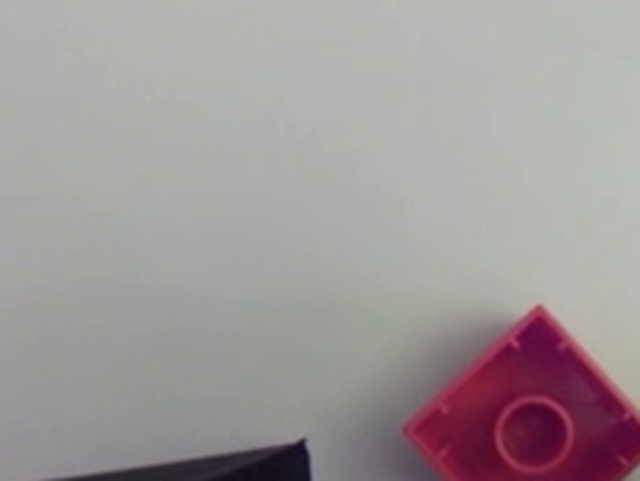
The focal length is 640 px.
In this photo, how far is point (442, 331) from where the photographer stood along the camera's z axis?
12.5cm

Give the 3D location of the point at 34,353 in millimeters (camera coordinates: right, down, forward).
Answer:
(-77, 27, 155)

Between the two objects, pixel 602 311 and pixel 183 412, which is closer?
pixel 602 311

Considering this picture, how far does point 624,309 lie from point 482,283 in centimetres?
2.9

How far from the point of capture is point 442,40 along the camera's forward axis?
0.136 meters

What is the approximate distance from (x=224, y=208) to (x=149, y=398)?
0.154ft

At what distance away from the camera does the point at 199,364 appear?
0.458 feet

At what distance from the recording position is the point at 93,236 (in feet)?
0.507

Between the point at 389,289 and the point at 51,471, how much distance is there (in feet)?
0.331

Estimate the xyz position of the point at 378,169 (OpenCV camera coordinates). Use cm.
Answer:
(1.2, -1.5, 13.5)

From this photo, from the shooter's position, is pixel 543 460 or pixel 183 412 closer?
pixel 543 460

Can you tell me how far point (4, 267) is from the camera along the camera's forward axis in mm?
163

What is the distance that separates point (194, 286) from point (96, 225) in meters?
0.034

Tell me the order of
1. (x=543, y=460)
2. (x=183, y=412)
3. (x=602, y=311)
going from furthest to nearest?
(x=183, y=412) → (x=602, y=311) → (x=543, y=460)

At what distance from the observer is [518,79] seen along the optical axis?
129mm

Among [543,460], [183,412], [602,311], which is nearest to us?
[543,460]

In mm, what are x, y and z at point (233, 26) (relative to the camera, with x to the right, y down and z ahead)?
(-24, -53, 153)

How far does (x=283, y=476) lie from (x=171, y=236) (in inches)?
2.55

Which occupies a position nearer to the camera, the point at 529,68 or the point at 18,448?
the point at 529,68

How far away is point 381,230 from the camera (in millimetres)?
132

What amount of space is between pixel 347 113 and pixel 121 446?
93 millimetres

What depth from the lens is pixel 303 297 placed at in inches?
5.31

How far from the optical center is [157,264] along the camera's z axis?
14.7 cm
